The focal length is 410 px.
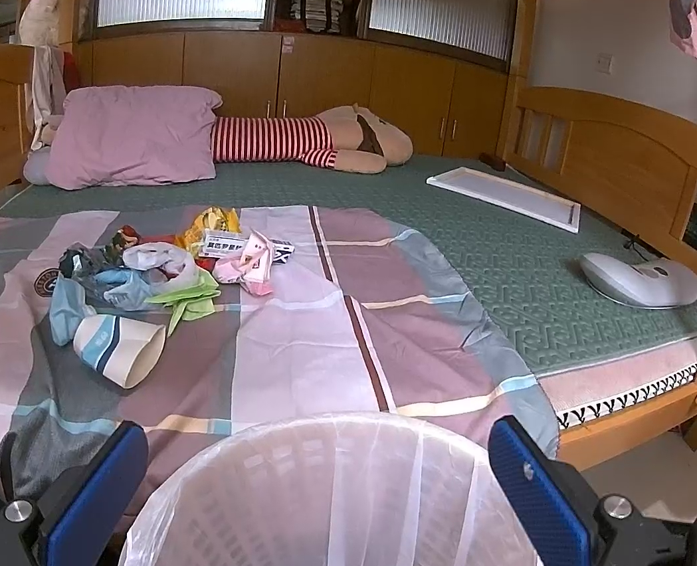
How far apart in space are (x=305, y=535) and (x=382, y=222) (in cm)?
59.9

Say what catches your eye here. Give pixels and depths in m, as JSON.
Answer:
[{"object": "flat white board", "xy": [505, 194], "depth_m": 1.247}, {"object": "white trash basket", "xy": [326, 446], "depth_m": 0.308}]

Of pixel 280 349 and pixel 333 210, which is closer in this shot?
pixel 280 349

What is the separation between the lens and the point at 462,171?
144.3 cm

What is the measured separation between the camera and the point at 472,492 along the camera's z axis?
26.7 centimetres

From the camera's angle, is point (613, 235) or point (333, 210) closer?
point (333, 210)

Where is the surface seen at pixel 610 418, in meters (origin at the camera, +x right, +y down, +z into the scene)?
(0.358, 0.174, 0.447)

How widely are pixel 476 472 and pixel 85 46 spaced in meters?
1.790

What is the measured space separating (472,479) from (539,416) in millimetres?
188

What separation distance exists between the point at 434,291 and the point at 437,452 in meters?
0.345

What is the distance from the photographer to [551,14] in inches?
54.43

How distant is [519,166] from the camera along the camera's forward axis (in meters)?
1.691

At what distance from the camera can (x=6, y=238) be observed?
24.04 inches

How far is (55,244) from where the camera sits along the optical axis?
0.606 m

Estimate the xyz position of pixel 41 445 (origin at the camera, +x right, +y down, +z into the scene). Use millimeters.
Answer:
(-273, 143, 268)

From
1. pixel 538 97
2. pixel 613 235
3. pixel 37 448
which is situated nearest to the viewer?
pixel 37 448

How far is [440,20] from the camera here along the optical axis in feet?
4.962

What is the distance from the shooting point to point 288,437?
0.299m
